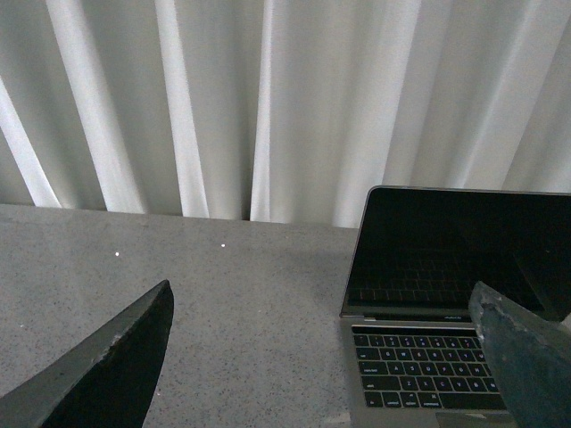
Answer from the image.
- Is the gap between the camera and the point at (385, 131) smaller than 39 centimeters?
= no
